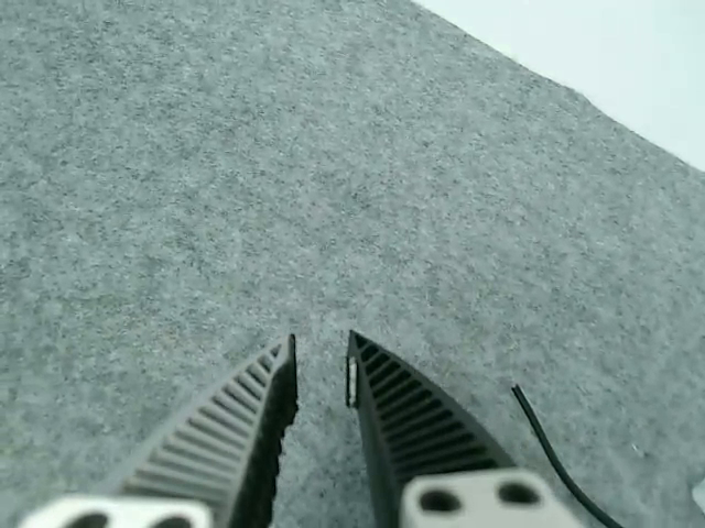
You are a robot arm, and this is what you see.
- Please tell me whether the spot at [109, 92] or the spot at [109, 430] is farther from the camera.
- The spot at [109, 92] is farther.
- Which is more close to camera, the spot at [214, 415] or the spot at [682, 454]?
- It's the spot at [214, 415].
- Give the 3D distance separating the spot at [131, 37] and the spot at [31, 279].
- Roughly 0.159 m.
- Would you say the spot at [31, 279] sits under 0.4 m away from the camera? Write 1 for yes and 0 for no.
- 1
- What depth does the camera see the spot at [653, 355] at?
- Estimated at 0.256 m.
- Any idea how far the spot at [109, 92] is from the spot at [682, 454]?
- Approximately 0.335 m.
